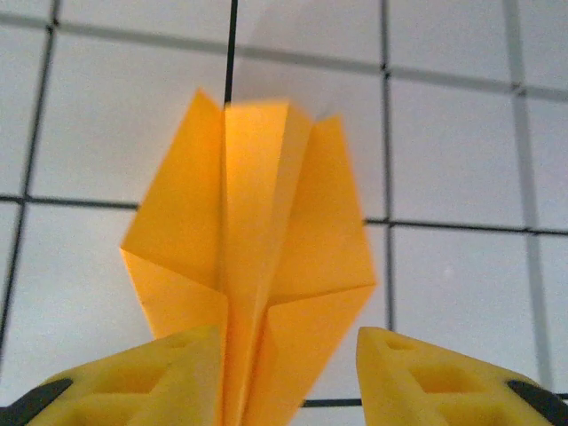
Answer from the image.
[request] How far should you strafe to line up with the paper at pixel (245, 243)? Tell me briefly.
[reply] 2.0 centimeters left to line up with the paper at pixel (245, 243).
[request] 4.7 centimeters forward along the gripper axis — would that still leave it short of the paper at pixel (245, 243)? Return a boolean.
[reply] true
